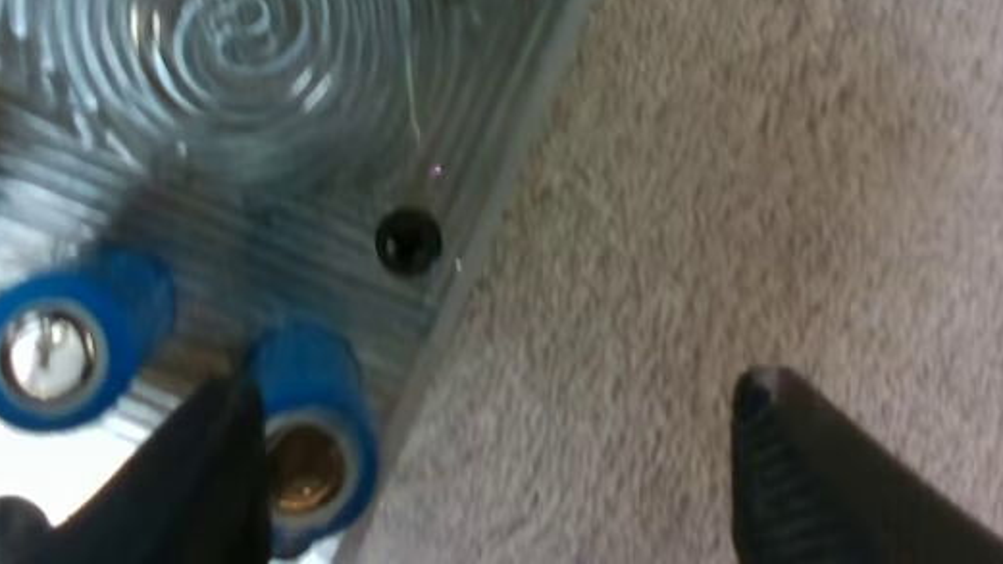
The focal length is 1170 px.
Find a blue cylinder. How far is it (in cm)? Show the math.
Pixel: (62, 341)
Edge pixels: (48, 273), (105, 410)
Size in the image = √((105 − 48)² + (410 − 273)²) = 148 px
Actual size ≈ 1.7 cm
Depth = focal length × actual size ÷ size in the image = 1170 × 1.7 ÷ 148 = 13.4 cm
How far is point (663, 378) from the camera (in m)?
0.247
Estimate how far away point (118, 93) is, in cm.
18.0
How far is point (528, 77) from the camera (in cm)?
19.0
